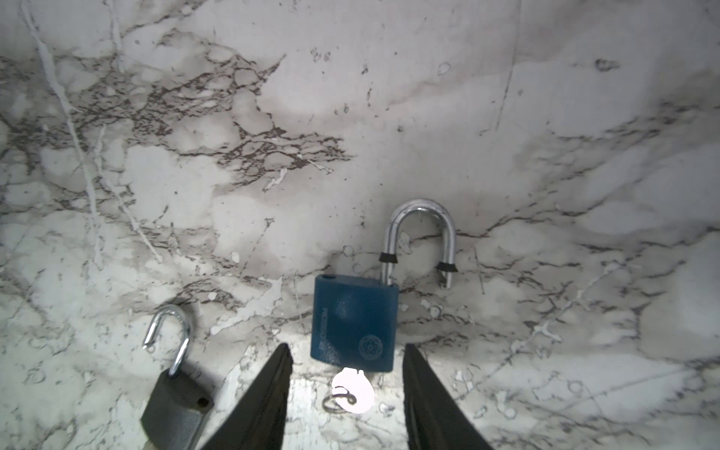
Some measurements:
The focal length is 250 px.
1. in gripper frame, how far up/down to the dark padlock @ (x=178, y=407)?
Down: 4.7cm
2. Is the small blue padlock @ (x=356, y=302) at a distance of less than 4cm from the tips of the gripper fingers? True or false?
True
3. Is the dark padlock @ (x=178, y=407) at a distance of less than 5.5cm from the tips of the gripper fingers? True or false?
False
